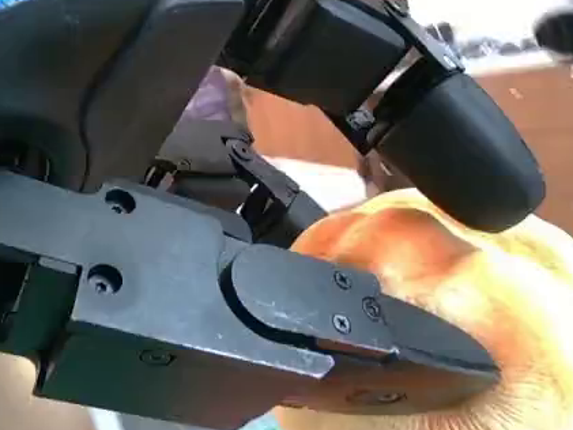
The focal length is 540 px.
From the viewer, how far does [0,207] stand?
0.059 m

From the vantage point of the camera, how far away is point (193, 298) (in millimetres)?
69

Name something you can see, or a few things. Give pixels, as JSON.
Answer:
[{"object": "roll", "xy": [538, 349]}]

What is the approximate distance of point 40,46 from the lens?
0.056 metres

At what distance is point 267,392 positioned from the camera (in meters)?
0.077

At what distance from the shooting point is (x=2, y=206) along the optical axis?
59 mm

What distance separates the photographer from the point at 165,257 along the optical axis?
0.070 m
